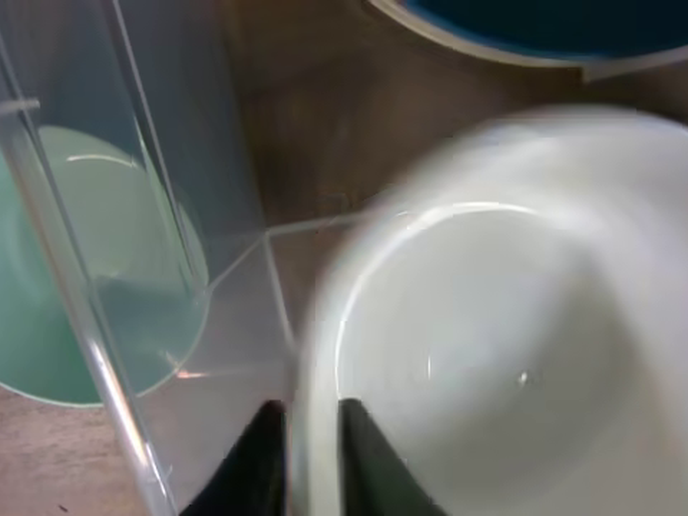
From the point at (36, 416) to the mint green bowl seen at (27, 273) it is 8.8 cm.
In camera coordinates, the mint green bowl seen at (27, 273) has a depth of 22.2 cm.
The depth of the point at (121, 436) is 25.0 cm.
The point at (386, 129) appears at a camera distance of 20.8 cm.
